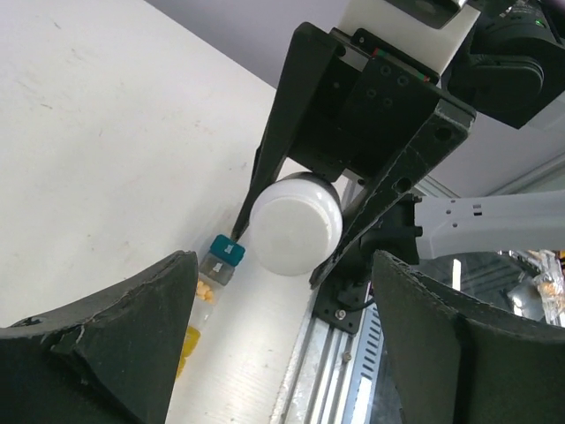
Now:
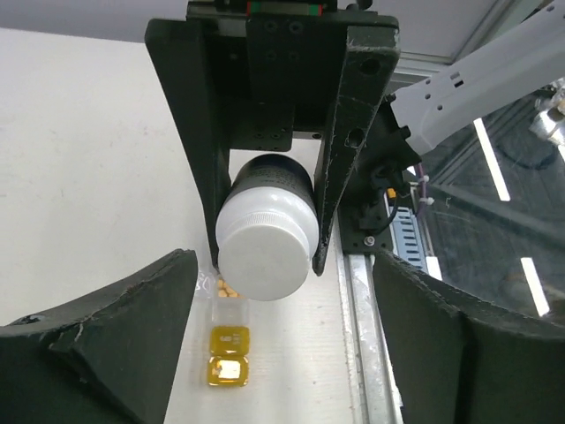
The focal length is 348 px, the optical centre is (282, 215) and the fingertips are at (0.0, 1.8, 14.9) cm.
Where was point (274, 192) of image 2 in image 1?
[321, 191]
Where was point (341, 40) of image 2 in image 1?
[431, 104]
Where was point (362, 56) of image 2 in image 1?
[441, 123]
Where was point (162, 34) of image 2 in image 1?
[310, 33]
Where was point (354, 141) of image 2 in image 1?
[399, 188]
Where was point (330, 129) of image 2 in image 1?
[386, 170]
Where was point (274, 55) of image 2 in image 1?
[374, 94]
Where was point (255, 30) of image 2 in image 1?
[372, 68]
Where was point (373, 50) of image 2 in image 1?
[452, 122]
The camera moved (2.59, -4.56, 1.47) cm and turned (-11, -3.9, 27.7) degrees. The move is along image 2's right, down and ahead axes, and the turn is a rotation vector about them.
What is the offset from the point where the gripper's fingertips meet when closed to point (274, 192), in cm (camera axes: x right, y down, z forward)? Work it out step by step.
Same point in image 1: (321, 191)
Lens distortion: small
Corrected for the turn = (321, 191) rotated by (11, 3.9, -27.7) degrees = (313, 102)
Shift in y = 102 - 192 = -90 px
Pixels from centre = 102 - 215 = -113 px
Depth = (focal length * move down - pixels from centre * move ahead) / shift = (348 * (-4.56) - (-113) * 1.47) / (-90) = (-1586.88 - (-166.11)) / (-90) = -1420.77 / (-90) = 15.8 cm
Right of the camera = (x - centre x) * depth / focal length = (274 - 282) * 15.8 / 348 = -0.4 cm
Down from the camera = (y - centre y) * depth / focal length = (192 - 215) * 15.8 / 348 = -1.0 cm
From the fingertips = (right, down, depth) - fingertips = (-0.4, -1.0, 15.8) - (0.0, 1.8, 14.9) = (-0.4, -2.8, 0.9) cm
Between the fingers? no
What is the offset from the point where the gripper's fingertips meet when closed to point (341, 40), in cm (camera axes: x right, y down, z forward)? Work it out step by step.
Same point in image 1: (431, 104)
Lens distortion: small
Corrected for the turn = (431, 104) rotated by (11, 3.9, -27.7) degrees = (380, -51)
Shift in y = -51 - 40 = -91 px
Pixels from centre = -51 - 215 = -266 px
Depth = (focal length * move down - pixels from centre * move ahead) / shift = (348 * (-4.56) - (-266) * 1.47) / (-91) = (-1586.88 - (-391.02)) / (-91) = -1195.86 / (-91) = 13.1 cm
Right of the camera = (x - centre x) * depth / focal length = (341 - 282) * 13.1 / 348 = 2.2 cm
Down from the camera = (y - centre y) * depth / focal length = (40 - 215) * 13.1 / 348 = -6.6 cm
From the fingertips = (right, down, depth) - fingertips = (2.2, -6.6, 13.1) - (0.0, 1.8, 14.9) = (2.2, -8.4, -1.8) cm
Between the fingers? no
